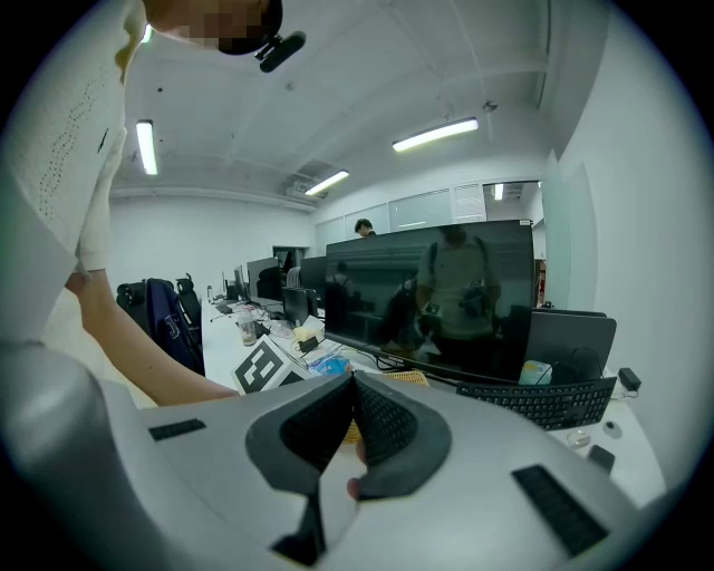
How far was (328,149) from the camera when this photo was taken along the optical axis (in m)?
2.751

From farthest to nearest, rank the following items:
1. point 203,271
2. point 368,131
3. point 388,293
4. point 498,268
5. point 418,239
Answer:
point 203,271 → point 368,131 → point 388,293 → point 418,239 → point 498,268

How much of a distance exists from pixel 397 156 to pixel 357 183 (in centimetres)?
101.4

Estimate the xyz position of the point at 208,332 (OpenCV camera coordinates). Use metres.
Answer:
(-1.010, 0.312, 0.896)

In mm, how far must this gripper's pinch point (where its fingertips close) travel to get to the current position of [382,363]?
557

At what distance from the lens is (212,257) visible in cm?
285.1

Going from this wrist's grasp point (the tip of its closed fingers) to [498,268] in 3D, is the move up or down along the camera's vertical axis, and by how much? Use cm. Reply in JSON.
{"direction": "up", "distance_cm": 9.2}

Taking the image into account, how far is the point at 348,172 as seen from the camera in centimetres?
265.1

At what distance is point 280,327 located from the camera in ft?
3.324

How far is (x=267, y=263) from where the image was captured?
37.70 inches

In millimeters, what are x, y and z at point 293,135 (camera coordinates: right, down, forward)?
(-1073, -2591, 2180)

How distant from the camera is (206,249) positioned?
275.3 centimetres

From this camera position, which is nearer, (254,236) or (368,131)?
(368,131)

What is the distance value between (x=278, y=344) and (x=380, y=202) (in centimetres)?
311.1

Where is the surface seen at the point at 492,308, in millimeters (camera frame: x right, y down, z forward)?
(286, 45, 296)

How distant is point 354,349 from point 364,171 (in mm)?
3605

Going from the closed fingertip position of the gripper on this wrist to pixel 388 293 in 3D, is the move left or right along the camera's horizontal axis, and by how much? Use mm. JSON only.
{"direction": "right", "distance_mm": 95}

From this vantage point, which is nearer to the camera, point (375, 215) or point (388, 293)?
point (388, 293)

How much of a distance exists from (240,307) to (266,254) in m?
2.503

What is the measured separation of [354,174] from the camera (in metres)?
3.265

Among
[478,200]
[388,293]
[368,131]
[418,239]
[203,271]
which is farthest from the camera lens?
[203,271]

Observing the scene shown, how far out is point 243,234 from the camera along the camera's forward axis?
3.290 meters

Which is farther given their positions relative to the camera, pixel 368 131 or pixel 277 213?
pixel 277 213

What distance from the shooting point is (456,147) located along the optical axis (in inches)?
78.18

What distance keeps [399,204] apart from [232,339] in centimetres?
311.0

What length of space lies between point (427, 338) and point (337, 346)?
18.97 inches

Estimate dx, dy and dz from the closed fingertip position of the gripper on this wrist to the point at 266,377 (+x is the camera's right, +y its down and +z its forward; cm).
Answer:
(-8.1, 3.5, 3.3)
